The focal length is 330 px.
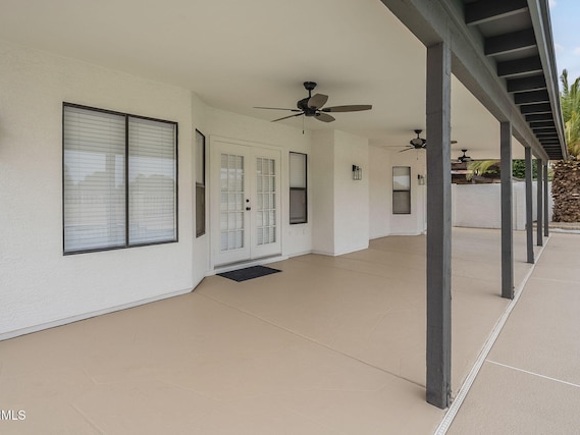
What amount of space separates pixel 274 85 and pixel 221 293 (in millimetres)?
2931

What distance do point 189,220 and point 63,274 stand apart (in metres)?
1.61

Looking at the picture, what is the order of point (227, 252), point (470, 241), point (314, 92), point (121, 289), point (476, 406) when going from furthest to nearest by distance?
point (470, 241)
point (227, 252)
point (314, 92)
point (121, 289)
point (476, 406)

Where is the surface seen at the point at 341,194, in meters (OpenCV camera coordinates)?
(1.17, -0.53, 7.54)

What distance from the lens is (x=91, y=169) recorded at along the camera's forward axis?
3695 mm

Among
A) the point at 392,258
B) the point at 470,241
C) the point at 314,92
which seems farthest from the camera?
the point at 470,241

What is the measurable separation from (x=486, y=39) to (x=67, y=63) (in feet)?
13.6

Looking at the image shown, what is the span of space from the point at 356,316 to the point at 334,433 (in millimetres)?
1950

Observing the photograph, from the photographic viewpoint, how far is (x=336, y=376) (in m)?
2.50

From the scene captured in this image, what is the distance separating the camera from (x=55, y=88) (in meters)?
3.36

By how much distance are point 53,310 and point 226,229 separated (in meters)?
3.01

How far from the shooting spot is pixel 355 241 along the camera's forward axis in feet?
26.6

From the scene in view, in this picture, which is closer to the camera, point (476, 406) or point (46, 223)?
point (476, 406)

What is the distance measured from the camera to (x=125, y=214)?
3.96 metres

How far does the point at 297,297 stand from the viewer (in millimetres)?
4436

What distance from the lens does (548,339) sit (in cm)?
319

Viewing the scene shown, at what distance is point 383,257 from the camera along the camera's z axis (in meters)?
7.37

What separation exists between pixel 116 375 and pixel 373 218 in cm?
900

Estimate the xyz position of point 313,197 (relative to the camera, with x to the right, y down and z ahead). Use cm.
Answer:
(53, -47, 764)

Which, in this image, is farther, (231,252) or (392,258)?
(392,258)

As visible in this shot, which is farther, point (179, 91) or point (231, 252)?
point (231, 252)

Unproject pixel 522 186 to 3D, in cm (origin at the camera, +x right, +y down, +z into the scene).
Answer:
(937, -124, 1369)

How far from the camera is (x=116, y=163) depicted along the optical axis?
12.8 ft
